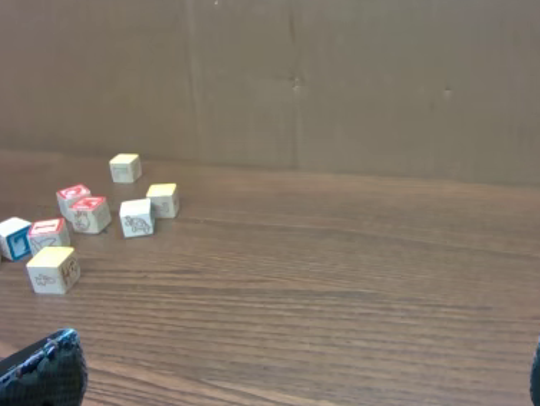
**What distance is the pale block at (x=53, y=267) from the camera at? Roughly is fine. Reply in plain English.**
It's roughly 16 inches from the lens.

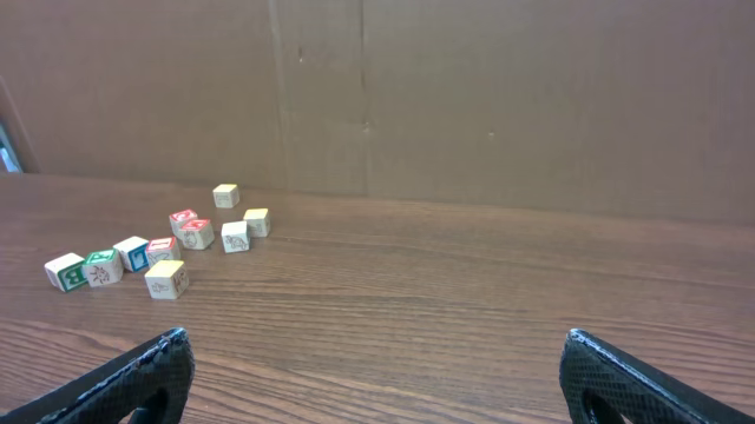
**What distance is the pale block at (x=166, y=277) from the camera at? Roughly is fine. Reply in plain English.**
It's roughly 16 inches from the lens.

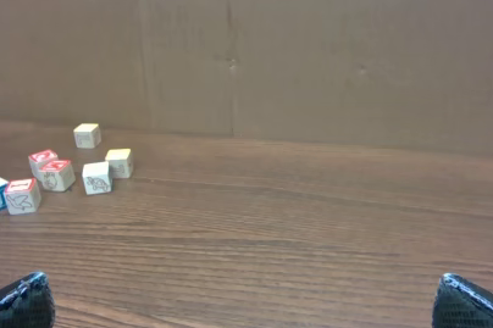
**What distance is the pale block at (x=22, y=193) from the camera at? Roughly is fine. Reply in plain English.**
It's roughly 18 inches from the lens.

